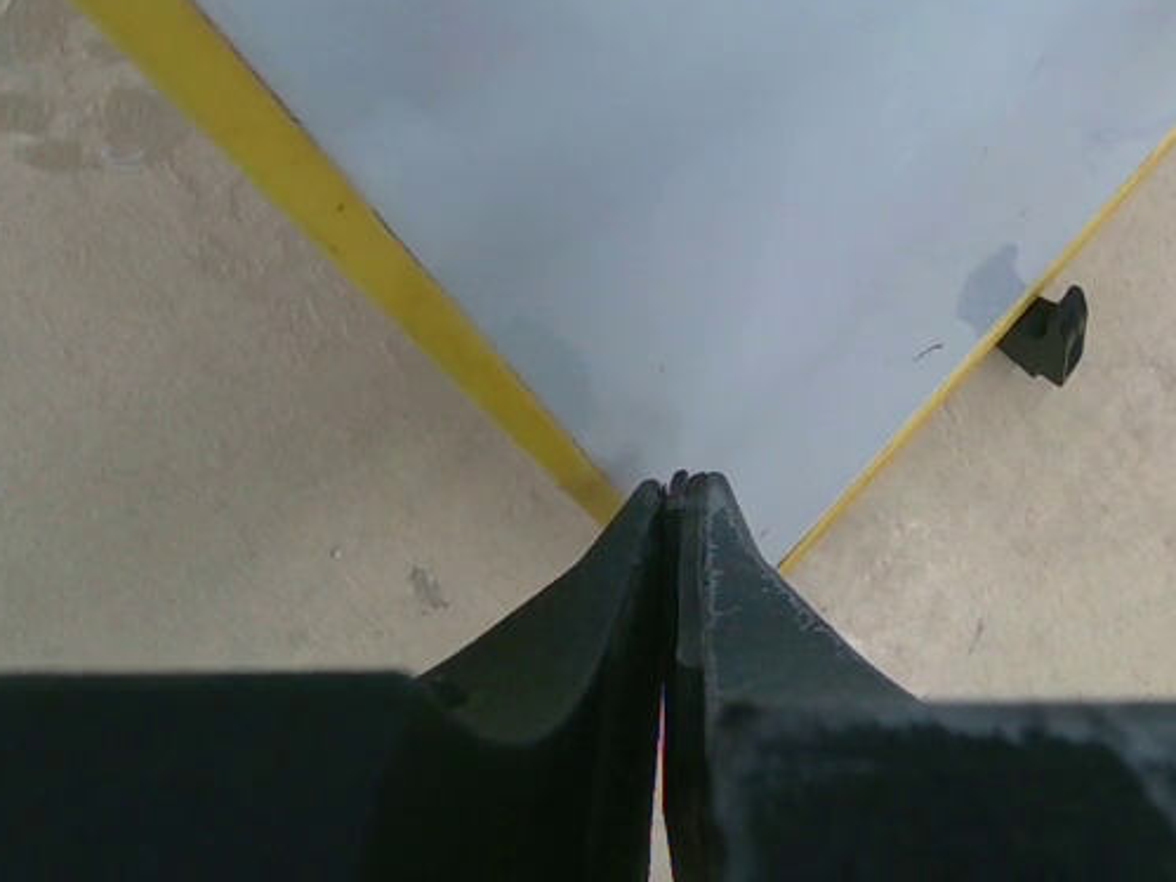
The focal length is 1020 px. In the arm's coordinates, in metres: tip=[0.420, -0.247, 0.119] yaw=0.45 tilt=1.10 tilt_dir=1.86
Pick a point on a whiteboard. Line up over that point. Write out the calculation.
Whiteboard: at (734, 121)
Going straight down, the gripper lands at: (569, 519)
Error right in the picture ≈ -0.006 m (measured parallel to the ground, though from here the point appears right of the landing spot)
Error up in the picture ≈ 0.041 m
Picture right, in the arm's axes = (cos(yaw), sin(yaw)) = (cos(0.45), sin(0.45)) = (0.900, 0.435)
Picture up, in the arm's axes = (-sin(yaw), cos(yaw)) = (-0.435, 0.900)
Move = error right · picture right + error up · picture up = -0.006 · (0.900, 0.435) + 0.041 · (-0.435, 0.900) = (-0.023, 0.034) m
New position = tip + move = (0.420, -0.247) + (-0.023, 0.034) = (0.397, -0.213) m
Length of the move = √((-0.023)² + 0.034²) = 0.041 m
Already lined up (within 0.02 m)? 0.041 ≥ 0.02, so no
